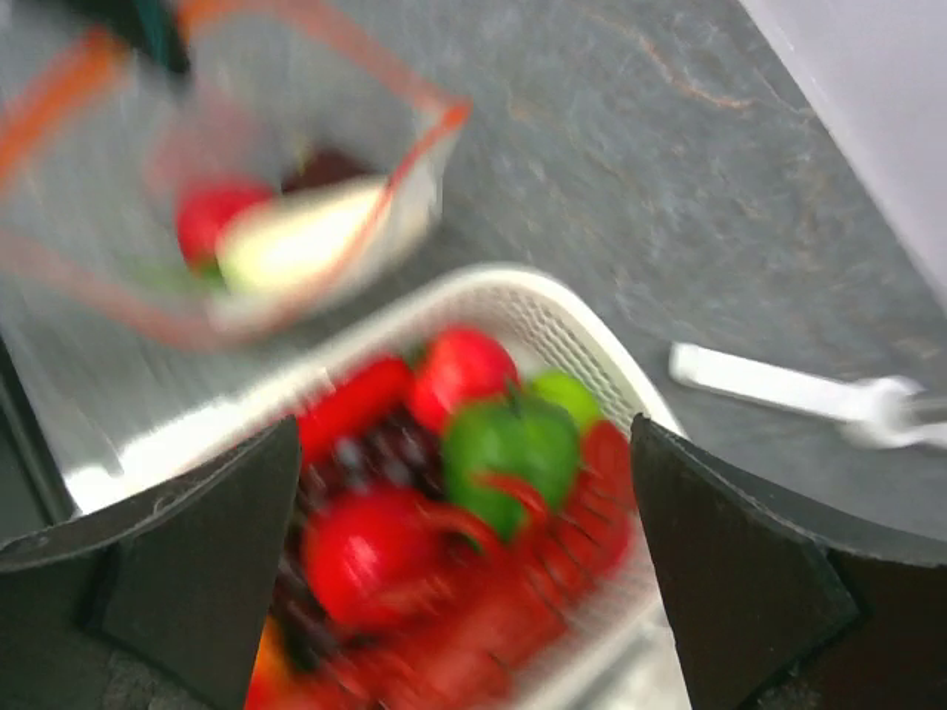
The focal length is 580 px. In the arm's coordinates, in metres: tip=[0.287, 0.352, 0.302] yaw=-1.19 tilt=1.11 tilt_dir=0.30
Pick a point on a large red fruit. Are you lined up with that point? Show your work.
Large red fruit: pixel (370, 543)
Spot straight below the gripper: (412, 470)
Offset right in the image: about -0.024 m
Offset up in the image: about -0.038 m
Image right, in the arm's axes = (cos(yaw), sin(yaw)) = (cos(-1.19), sin(-1.19)) = (0.372, -0.928)
Image up, in the arm's axes = (-sin(yaw), cos(yaw)) = (0.928, 0.372)
Move = offset right * image right + offset up * image up = -0.024 * (0.372, -0.928) + (-0.038) * (0.928, 0.372) = (-0.044, 0.008) m
Target = tip + move = (0.287, 0.352) + (-0.044, 0.008) = (0.243, 0.360) m
Distance to move = sqrt((-0.044)^2 + 0.008^2) = 0.045 m
Lined up (within 0.02 m)? 0.045 >= 0.02, so no
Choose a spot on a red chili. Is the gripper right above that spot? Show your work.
Red chili: pixel (376, 388)
Spot straight below the gripper: (412, 470)
Offset right in the image: about -0.023 m
Offset up in the image: about 0.050 m
Image right, in the arm's axes = (cos(yaw), sin(yaw)) = (cos(-1.19), sin(-1.19)) = (0.372, -0.928)
Image up, in the arm's axes = (-sin(yaw), cos(yaw)) = (0.928, 0.372)
Move = offset right * image right + offset up * image up = -0.023 * (0.372, -0.928) + 0.050 * (0.928, 0.372) = (0.038, 0.040) m
Target = tip + move = (0.287, 0.352) + (0.038, 0.040) = (0.325, 0.392) m
Distance to move = sqrt(0.038^2 + 0.040^2) = 0.055 m
Lined up (within 0.02 m)? 0.055 >= 0.02, so no
